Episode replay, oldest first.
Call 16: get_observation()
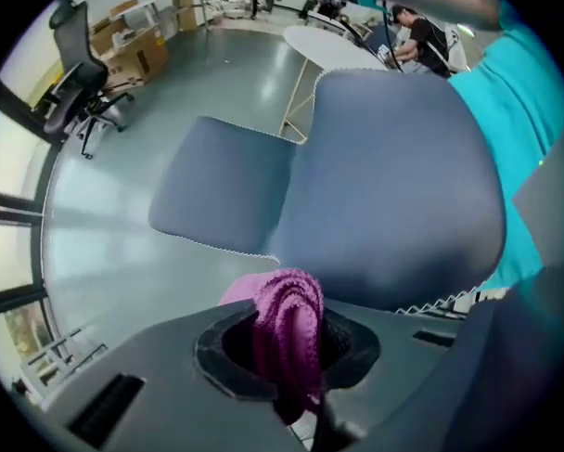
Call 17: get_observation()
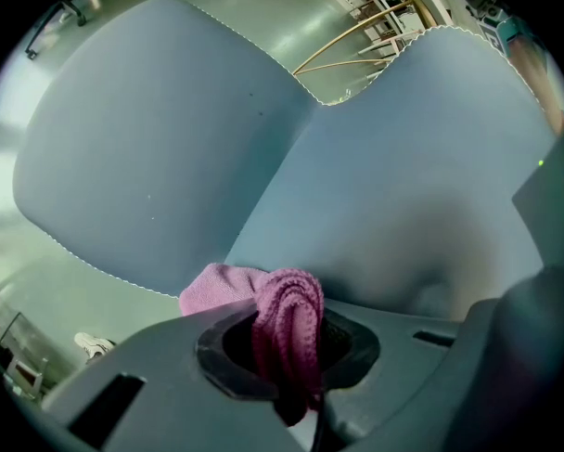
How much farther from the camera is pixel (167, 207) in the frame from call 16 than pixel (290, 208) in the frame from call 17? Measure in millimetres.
172
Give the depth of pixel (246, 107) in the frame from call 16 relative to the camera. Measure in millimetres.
859
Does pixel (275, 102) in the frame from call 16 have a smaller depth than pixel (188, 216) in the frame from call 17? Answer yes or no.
no
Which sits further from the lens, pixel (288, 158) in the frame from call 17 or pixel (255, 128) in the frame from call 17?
pixel (288, 158) in the frame from call 17
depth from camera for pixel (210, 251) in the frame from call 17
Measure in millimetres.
167
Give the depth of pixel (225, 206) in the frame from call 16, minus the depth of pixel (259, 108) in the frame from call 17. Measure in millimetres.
205
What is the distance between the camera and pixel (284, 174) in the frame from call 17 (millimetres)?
173
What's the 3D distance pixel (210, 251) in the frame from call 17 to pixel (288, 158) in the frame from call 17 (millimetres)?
161
